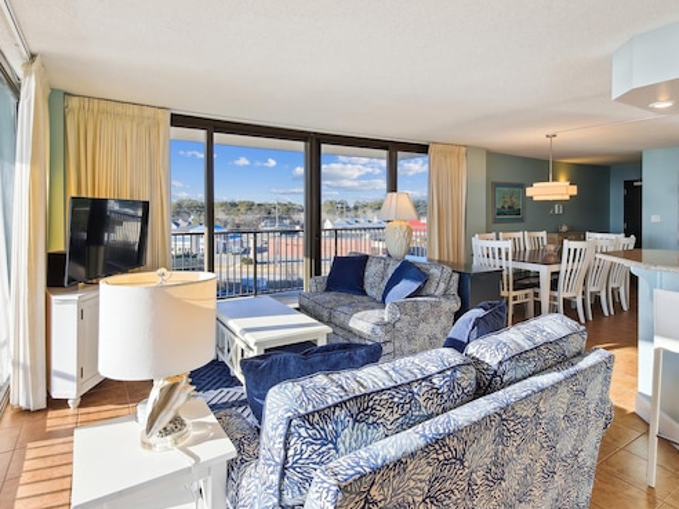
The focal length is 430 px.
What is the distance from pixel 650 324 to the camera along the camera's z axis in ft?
9.45

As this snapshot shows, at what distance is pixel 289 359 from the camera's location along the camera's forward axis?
1.47 m

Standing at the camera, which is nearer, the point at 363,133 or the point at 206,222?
the point at 206,222

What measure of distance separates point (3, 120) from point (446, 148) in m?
5.40

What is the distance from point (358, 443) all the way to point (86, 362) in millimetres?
2680

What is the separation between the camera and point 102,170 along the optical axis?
3903mm

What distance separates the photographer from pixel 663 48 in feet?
8.17

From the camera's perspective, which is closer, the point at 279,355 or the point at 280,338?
the point at 279,355

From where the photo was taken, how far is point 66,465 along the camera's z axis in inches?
89.5

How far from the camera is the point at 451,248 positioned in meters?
6.65

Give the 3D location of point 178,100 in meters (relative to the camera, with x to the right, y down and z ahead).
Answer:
(-1.53, -1.47, 3.98)

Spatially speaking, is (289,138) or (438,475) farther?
(289,138)

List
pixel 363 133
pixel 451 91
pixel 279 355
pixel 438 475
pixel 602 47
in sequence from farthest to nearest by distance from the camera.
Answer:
pixel 363 133, pixel 451 91, pixel 602 47, pixel 279 355, pixel 438 475

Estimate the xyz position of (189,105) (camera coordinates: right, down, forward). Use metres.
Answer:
(-1.49, -1.49, 4.18)

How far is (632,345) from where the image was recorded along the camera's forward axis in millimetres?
4360

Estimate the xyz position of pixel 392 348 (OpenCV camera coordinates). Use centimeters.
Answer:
(44, 78, 360)

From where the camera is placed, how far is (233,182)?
5.48 m

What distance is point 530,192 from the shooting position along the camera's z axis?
6220mm

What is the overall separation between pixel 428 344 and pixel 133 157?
10.8ft

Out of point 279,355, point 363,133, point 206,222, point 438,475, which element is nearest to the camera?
point 438,475

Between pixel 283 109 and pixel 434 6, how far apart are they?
95.4 inches

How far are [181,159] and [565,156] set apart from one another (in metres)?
6.58

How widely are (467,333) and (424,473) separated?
2.92 feet
